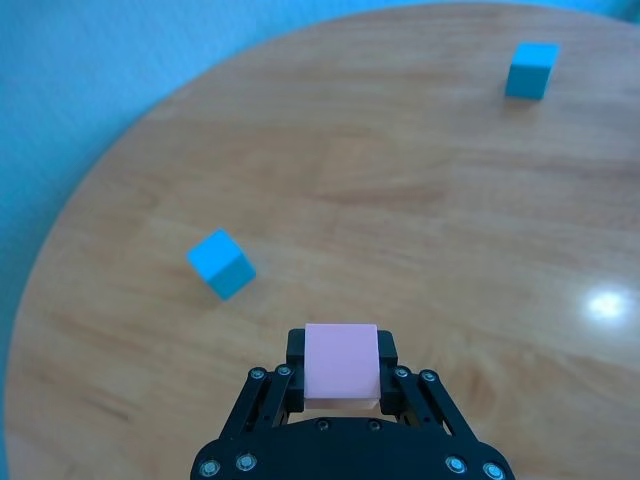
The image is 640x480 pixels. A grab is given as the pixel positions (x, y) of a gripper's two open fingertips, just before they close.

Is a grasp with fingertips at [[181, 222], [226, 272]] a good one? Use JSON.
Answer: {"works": false, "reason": "finger_hits_object"}

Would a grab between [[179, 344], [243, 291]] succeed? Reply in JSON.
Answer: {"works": false, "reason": "finger_hits_object"}

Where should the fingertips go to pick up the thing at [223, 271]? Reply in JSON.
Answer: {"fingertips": [[196, 295], [256, 248]]}

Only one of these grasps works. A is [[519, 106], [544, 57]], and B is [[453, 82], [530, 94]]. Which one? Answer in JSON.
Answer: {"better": "A", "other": "finger_hits_object"}

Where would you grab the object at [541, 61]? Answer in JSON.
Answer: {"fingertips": [[496, 77], [563, 83]]}

